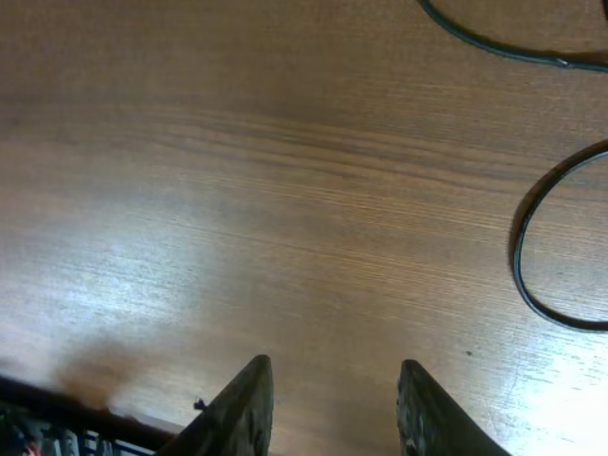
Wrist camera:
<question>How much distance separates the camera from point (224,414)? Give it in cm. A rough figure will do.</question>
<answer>About 7 cm.</answer>
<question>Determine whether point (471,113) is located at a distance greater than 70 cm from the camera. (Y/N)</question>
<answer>N.</answer>
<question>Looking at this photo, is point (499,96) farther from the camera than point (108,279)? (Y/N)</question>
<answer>N.</answer>
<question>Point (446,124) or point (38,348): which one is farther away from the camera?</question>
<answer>Point (38,348).</answer>
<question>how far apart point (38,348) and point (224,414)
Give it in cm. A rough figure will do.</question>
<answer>About 55 cm.</answer>
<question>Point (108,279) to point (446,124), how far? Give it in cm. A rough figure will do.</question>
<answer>About 36 cm.</answer>
